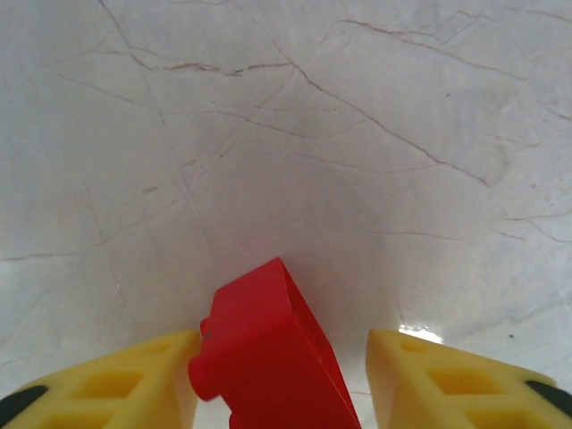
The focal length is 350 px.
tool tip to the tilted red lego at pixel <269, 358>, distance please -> 3.1 centimeters.
